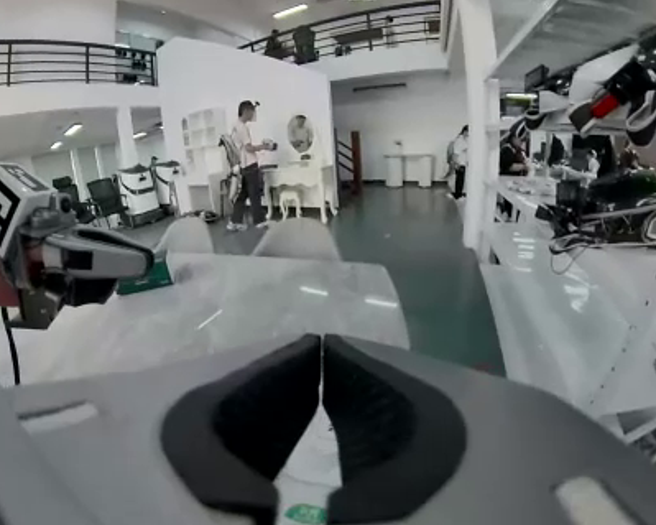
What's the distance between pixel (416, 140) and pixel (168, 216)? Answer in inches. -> 219.9 in
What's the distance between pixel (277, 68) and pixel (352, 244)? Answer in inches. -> 115.6 in
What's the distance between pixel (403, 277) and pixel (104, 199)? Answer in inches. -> 187.7 in
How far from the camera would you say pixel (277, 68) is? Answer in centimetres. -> 300.1 cm
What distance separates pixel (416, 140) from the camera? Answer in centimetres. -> 501.1 cm
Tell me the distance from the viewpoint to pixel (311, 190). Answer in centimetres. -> 349.3 cm
